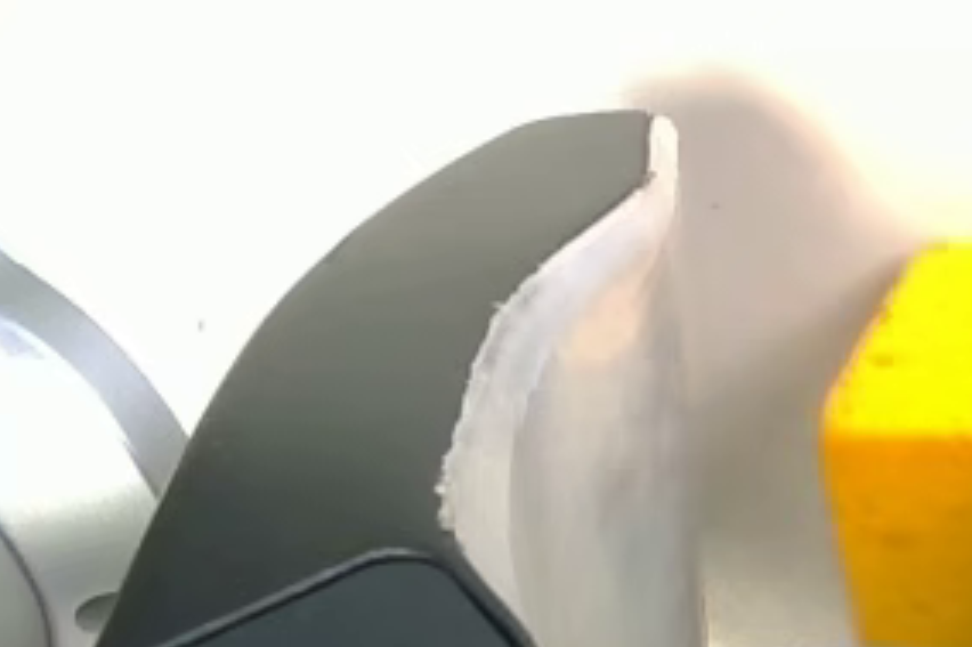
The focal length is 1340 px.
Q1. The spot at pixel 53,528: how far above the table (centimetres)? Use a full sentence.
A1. Measured up from the table, the spot at pixel 53,528 is at 2.1 cm.

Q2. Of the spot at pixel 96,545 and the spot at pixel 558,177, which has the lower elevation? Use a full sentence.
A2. Of the spot at pixel 96,545 and the spot at pixel 558,177, the spot at pixel 96,545 is lower.

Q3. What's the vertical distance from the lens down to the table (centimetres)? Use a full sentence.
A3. The lens's height over the table is 13.7 cm.

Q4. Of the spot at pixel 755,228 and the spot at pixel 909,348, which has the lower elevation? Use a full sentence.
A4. The one that's lower is the spot at pixel 755,228.

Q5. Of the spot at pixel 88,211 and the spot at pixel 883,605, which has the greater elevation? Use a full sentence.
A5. Of the spot at pixel 88,211 and the spot at pixel 883,605, the spot at pixel 883,605 is higher.

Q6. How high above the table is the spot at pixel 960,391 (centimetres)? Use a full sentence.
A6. Measured up from the table, the spot at pixel 960,391 is at 3.3 cm.

